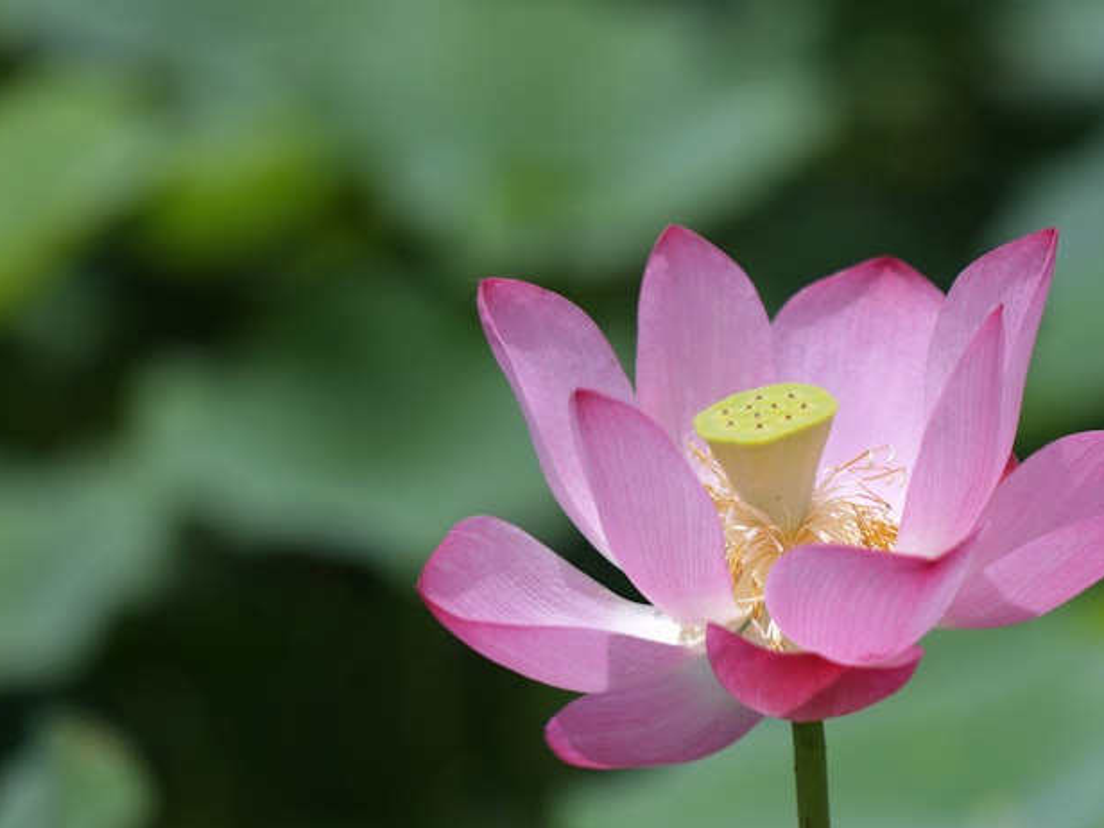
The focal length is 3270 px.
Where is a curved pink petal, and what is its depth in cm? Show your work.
Pixel: (551, 382)
Endpoints: (522, 282), (601, 551)
Span in pixels = √((601 − 522)² + (551 − 282)²) = 280 px
True span ≈ 7.7 cm
Distance from the camera = focal length × true span / span in pixels = 3270 × 7.7 / 280 = 89.9 cm
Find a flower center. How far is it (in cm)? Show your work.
Pixel: (785, 490)
Endpoints: (775, 386), (793, 647)
Span in pixels = √((793 − 775)² + (647 − 386)²) = 262 px
True span ≈ 7.2 cm
Distance from the camera = focal length × true span / span in pixels = 3270 × 7.2 / 262 = 89.9 cm
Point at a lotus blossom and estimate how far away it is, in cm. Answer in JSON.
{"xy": [784, 497], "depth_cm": 89.7}
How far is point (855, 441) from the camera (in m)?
0.946
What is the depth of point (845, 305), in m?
0.951
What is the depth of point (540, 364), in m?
0.898
